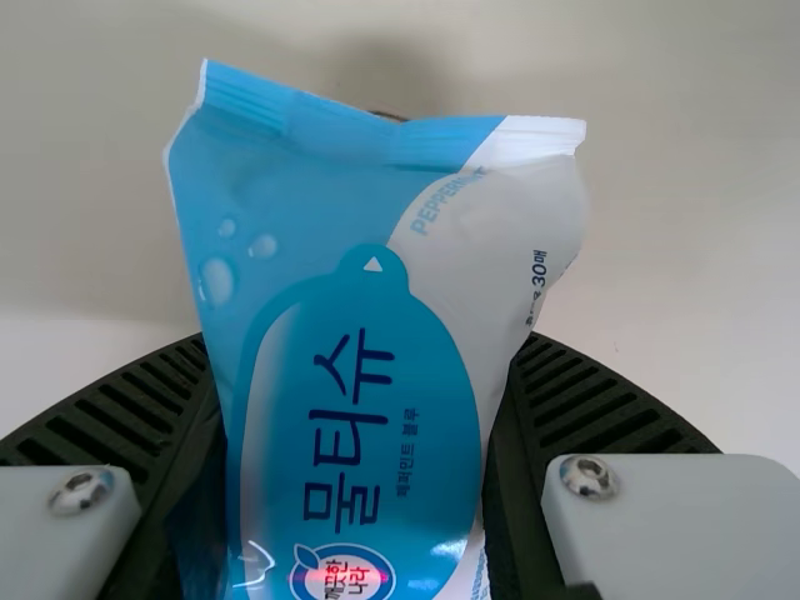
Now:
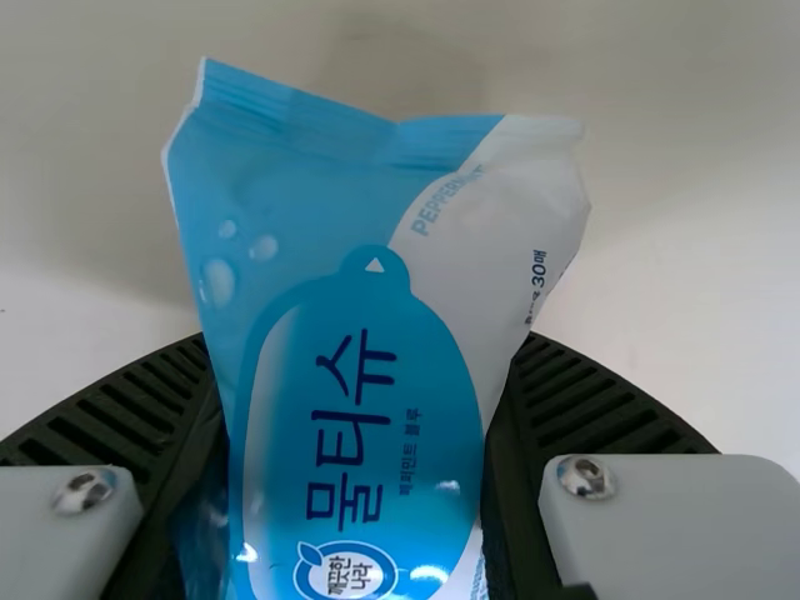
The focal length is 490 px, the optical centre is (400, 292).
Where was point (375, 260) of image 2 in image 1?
moved
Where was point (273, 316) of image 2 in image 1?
moved
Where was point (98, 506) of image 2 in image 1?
on the gripper
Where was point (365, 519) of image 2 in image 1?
moved
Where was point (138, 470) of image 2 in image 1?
on the gripper
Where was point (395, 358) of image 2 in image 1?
moved
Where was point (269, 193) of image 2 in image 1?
moved
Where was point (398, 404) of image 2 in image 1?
moved
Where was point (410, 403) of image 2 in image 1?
moved
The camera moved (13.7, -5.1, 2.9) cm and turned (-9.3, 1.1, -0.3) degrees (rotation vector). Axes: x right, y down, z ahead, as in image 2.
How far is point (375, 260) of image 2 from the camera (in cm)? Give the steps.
In image 1: it moved, so can't triangulate
Depth by eye ≈ 8.5 cm
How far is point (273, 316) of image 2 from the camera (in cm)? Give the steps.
In image 1: it moved, so can't triangulate
Depth by eye ≈ 8.4 cm
